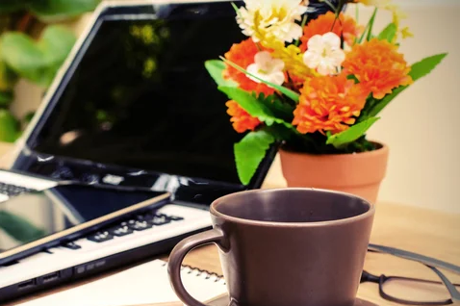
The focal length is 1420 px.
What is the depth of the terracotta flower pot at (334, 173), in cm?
103.7
